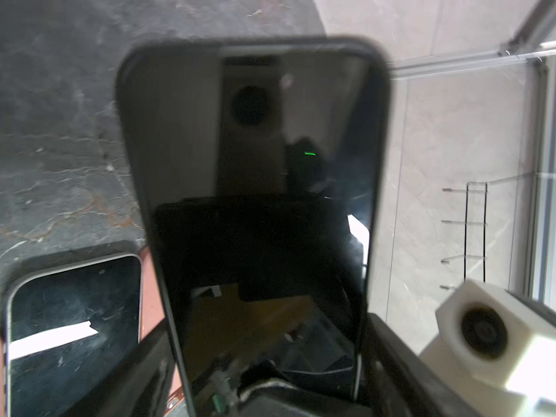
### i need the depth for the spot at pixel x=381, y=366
approx. 3.4 inches

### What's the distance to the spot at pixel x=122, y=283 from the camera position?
approx. 6.6 inches

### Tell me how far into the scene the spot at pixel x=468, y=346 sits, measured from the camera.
approx. 4.4 inches

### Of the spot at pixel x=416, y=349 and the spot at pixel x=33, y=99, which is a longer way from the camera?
the spot at pixel x=416, y=349

